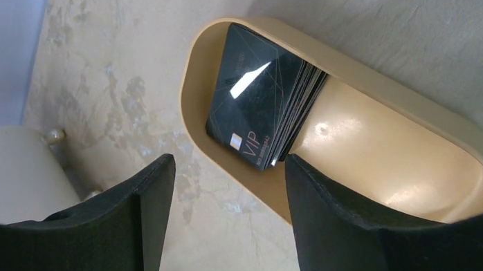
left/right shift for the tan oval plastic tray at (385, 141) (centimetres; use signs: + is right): 9.3
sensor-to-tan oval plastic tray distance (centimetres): 17.9
